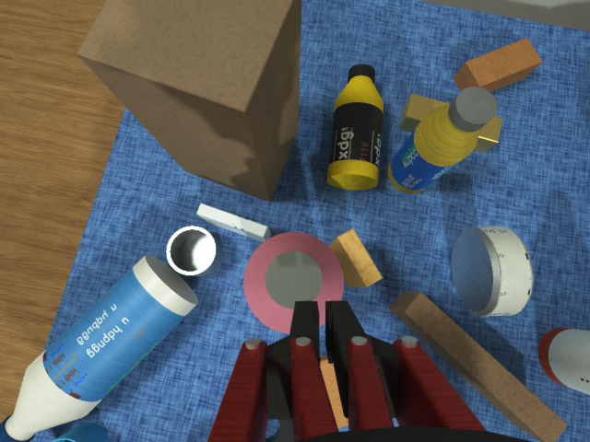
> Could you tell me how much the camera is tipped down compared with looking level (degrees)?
approximately 79°
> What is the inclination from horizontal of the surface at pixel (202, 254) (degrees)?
approximately 0°
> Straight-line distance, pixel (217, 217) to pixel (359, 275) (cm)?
approximately 14.8 centimeters
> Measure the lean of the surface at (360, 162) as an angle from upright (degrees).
approximately 82°
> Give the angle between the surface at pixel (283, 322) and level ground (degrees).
approximately 61°
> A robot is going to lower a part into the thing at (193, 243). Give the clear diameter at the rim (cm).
approximately 4.2 centimeters
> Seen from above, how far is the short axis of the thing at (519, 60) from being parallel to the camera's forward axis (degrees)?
approximately 23°
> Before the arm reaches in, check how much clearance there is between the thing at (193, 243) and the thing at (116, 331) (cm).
approximately 0.8 centimeters
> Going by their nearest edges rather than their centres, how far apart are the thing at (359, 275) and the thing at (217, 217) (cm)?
approximately 6.4 centimeters
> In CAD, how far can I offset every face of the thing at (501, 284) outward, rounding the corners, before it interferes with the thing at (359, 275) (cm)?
approximately 9.8 centimeters
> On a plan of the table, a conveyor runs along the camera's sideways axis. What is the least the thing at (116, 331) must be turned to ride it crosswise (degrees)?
approximately 43°
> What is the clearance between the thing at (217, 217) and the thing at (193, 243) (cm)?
approximately 1.1 centimeters
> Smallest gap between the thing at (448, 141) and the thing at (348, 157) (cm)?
approximately 1.6 centimeters
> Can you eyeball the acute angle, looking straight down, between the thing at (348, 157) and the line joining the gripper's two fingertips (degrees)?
approximately 83°
